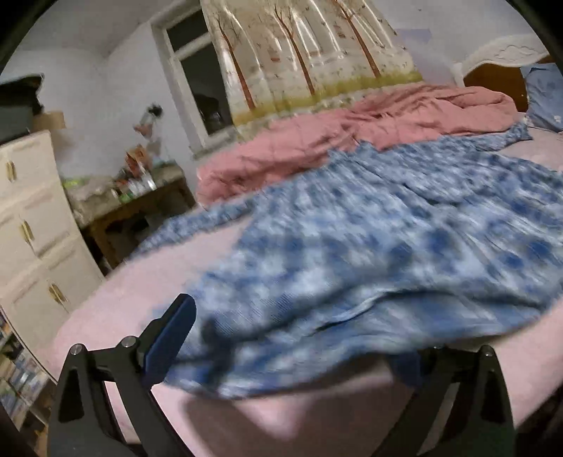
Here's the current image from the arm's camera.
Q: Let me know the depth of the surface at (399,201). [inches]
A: It's 9.1 inches away.
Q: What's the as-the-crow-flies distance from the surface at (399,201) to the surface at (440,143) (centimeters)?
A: They're about 50.2 centimeters apart.
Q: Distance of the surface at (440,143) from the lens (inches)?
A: It's roughly 19.3 inches from the lens.
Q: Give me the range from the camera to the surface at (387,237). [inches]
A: Roughly 6.6 inches.
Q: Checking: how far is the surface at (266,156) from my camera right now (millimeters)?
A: Depth: 730 millimeters.
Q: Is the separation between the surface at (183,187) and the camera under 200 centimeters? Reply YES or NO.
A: YES
